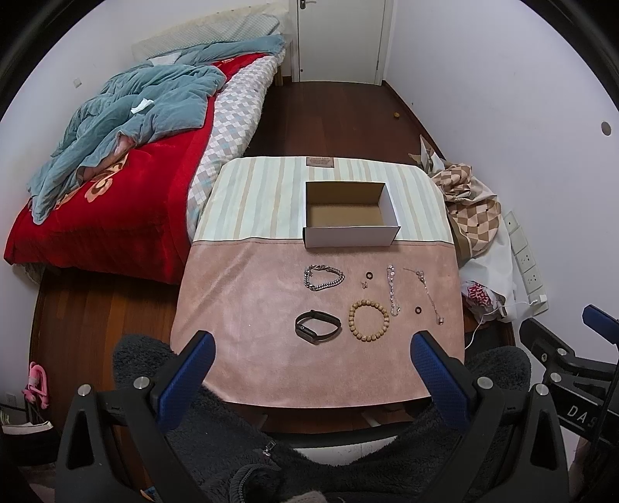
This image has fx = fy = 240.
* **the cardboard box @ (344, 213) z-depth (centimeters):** 51.9
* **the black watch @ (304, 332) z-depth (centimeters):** 40.1
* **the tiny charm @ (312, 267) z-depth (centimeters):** 45.9
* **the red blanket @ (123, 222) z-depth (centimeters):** 49.6
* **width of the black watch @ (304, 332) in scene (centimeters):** 7.6
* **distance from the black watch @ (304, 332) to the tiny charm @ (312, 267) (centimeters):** 12.6
